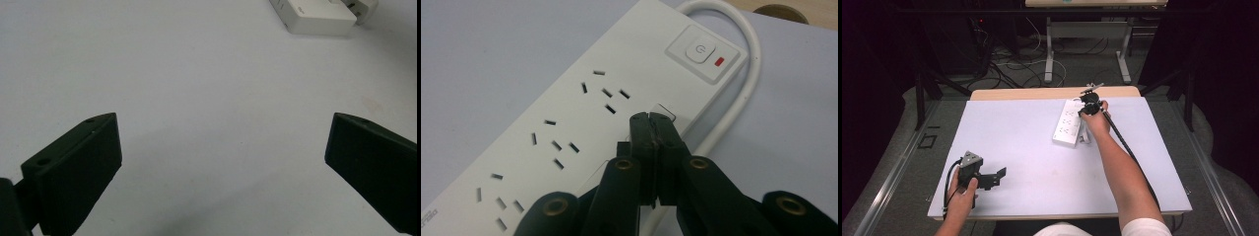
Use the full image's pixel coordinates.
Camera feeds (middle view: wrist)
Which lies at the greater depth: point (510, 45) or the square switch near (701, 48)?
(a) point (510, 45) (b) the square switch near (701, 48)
(a) point (510, 45)

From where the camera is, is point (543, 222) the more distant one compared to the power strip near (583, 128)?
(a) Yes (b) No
(b) No

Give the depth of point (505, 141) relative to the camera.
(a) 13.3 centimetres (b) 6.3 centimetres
(a) 13.3 centimetres

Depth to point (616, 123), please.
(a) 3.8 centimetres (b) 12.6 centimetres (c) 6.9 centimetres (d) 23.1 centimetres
(b) 12.6 centimetres

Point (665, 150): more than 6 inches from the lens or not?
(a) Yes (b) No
(b) No

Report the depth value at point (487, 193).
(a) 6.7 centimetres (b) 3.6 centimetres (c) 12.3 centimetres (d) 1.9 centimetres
(c) 12.3 centimetres

